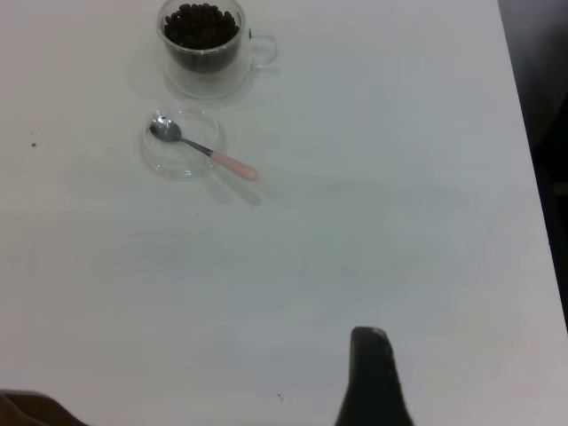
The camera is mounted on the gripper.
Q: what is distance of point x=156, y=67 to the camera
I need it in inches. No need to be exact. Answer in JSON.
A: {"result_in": 24}
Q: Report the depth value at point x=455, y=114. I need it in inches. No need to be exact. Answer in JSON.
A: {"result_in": 23}
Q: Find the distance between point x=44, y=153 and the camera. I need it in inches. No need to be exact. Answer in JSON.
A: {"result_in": 22}
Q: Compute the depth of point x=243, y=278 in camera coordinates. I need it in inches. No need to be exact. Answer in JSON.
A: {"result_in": 19}
